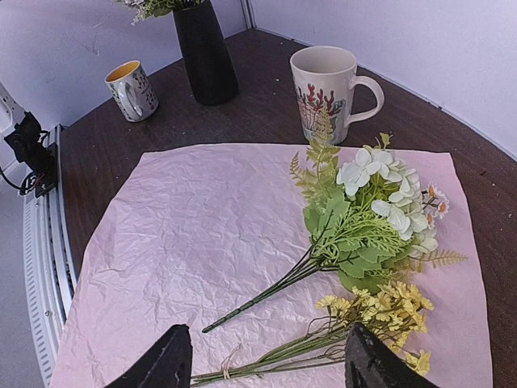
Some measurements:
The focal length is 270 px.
Sideways direction to move the gripper away from the pink paper at (202, 229)?
Answer:
Right
which vertical way in the frame should the gripper move to stay clear of the cream mug at (325, 78)?
Answer:
Down
Gripper needs clearance from the cream mug at (325, 78). Right or left?
Answer:
Left
Down or up in the picture: which way must the cream mug at (325, 78) go to end up at the pink paper at (202, 229)?
Answer:
Down
